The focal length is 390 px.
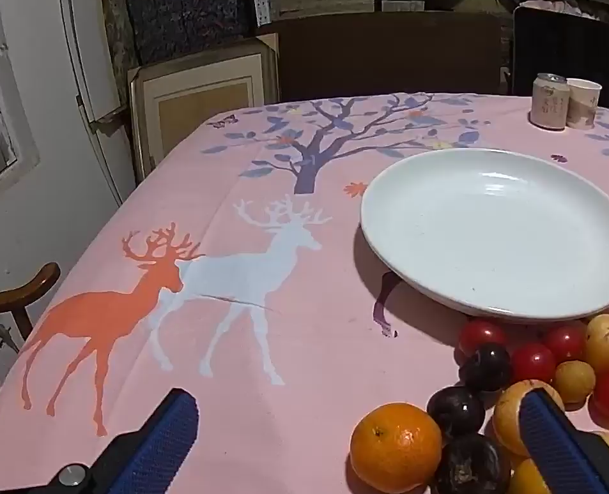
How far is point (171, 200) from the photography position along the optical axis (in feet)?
1.545

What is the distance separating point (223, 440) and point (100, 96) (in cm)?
160.9

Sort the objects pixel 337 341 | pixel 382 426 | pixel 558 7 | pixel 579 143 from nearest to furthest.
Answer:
1. pixel 382 426
2. pixel 337 341
3. pixel 579 143
4. pixel 558 7

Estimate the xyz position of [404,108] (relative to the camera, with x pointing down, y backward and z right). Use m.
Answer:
(-0.252, -0.658, 0.171)

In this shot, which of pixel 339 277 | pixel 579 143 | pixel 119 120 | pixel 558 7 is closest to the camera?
pixel 339 277

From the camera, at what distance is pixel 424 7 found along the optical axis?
48.58 inches

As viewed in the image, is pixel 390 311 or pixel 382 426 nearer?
pixel 382 426

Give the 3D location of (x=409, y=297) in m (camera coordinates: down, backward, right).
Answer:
(0.039, -0.292, 0.080)

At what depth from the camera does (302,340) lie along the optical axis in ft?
0.893

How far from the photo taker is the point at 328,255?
1.147 feet

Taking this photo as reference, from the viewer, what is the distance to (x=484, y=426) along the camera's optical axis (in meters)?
0.195

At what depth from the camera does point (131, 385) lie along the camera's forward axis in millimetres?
252

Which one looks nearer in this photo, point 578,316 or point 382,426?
point 382,426

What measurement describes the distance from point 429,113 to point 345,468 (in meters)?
0.592

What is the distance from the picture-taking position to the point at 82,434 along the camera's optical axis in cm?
21.9

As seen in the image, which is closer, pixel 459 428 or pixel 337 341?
pixel 459 428

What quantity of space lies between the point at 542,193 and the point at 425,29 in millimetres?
1141

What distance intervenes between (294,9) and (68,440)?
1519 millimetres

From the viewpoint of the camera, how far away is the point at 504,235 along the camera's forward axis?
32.6 cm

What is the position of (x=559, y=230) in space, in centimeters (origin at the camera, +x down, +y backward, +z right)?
(-2.1, -32.1, 24.3)

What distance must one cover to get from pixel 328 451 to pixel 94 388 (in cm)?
17.9

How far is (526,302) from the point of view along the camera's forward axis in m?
0.257

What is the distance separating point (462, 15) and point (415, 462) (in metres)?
1.472
